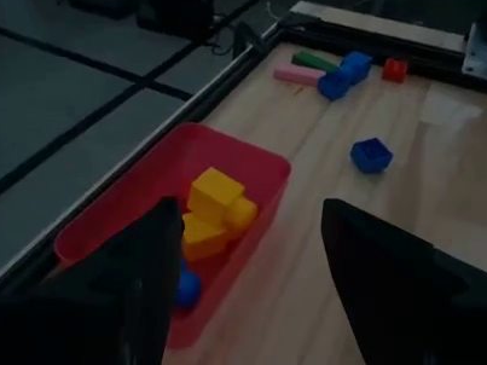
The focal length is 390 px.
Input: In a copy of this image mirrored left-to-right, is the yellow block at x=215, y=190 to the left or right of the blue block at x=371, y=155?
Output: Right.
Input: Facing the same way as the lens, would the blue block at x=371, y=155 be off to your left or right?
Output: Right.
